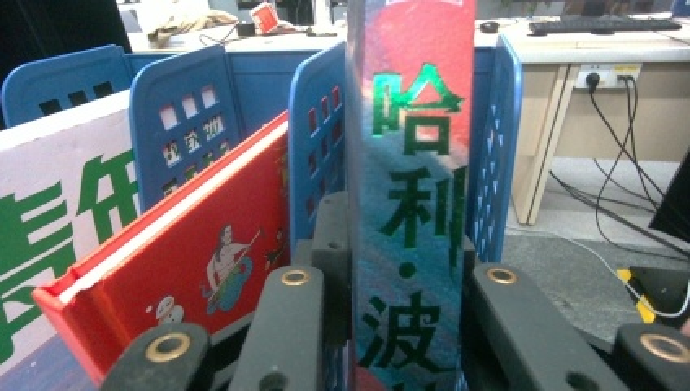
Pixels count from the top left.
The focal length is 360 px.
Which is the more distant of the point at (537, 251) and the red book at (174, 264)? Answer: the point at (537, 251)
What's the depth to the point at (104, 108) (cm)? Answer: 16.3cm
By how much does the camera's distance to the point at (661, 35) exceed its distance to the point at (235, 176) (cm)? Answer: 102.3cm
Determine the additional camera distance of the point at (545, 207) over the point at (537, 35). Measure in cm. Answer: 35.7cm
